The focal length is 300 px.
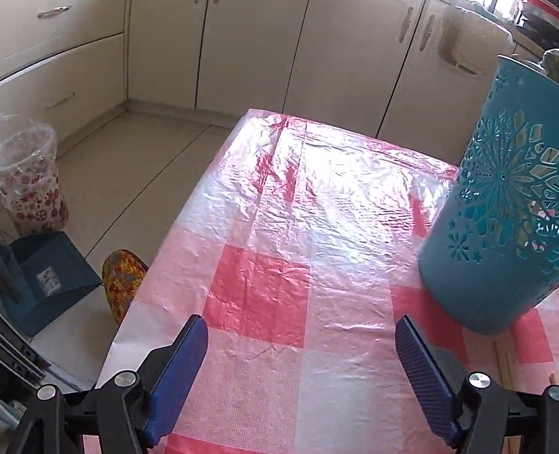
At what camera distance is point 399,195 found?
26.7 cm

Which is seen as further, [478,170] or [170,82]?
[170,82]

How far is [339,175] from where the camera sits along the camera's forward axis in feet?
0.88

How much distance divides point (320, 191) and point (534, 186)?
166mm

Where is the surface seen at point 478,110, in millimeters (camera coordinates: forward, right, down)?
(867, 723, -442)

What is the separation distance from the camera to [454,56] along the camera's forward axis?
0.71 m

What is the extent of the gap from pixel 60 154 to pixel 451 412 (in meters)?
1.28

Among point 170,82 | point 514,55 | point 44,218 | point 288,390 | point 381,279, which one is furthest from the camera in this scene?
point 170,82

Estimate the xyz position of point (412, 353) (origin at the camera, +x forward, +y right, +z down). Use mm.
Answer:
(94, 48, 45)

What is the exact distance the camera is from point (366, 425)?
11.6 cm

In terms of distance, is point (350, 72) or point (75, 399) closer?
point (75, 399)

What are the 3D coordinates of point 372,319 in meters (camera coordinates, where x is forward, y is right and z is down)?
(0.164, 0.054, 0.054)

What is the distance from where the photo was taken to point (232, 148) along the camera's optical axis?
25.7 centimetres

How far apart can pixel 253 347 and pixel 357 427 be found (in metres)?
0.07

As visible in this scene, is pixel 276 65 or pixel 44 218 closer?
pixel 44 218

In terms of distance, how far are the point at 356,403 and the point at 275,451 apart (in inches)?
1.85

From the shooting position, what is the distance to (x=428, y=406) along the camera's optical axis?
0.244 ft

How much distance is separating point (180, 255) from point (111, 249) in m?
0.65

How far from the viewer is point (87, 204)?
2.566ft

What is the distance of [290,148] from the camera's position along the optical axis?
0.933 feet

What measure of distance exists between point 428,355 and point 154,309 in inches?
4.96

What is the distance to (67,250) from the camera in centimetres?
63.0

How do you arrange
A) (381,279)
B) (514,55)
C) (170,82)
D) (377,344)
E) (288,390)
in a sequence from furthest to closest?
(170,82), (514,55), (381,279), (377,344), (288,390)
